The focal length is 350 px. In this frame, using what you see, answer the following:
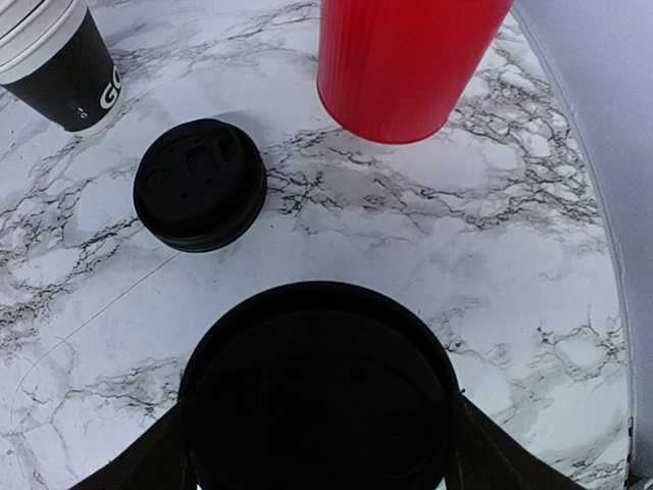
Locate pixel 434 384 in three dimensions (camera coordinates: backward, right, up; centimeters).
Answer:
(-8.7, 3.2, -3.9)

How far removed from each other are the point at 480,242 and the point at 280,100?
0.174 m

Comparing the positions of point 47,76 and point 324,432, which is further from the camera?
point 47,76

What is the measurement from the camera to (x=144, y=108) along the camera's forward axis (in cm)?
24.3

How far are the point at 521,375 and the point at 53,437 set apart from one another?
0.340m

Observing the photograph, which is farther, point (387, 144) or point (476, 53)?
point (387, 144)

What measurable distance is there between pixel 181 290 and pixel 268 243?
64mm

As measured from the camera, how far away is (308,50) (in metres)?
0.258

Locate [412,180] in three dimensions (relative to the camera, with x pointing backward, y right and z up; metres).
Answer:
(-0.231, 0.064, 0.042)

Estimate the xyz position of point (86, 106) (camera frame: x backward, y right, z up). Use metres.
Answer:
(-0.205, -0.168, 0.098)

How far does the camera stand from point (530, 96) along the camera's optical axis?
255 millimetres

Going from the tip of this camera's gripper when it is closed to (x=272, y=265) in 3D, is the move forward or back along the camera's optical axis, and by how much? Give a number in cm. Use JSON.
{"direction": "forward", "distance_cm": 12.2}

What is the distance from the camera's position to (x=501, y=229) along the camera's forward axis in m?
0.225

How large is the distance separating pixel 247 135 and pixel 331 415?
0.184m

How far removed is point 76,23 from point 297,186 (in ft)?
0.602

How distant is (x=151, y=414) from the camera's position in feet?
0.627

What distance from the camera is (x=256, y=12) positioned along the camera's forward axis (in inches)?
10.61

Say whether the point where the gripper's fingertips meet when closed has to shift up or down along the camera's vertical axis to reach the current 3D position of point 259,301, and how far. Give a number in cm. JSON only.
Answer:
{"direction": "up", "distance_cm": 3.5}

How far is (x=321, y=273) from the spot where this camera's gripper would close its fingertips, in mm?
126

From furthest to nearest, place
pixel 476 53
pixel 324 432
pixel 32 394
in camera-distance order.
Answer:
pixel 32 394, pixel 476 53, pixel 324 432

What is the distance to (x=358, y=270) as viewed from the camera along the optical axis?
216mm

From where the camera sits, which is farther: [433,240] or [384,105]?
[433,240]

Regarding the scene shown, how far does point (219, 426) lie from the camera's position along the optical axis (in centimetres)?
8.5

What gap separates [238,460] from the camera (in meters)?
0.082

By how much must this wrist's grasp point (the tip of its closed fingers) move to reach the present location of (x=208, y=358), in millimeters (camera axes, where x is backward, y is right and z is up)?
(-2, -33, 18)

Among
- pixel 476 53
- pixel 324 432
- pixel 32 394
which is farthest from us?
pixel 32 394

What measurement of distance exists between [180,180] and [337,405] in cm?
16.4
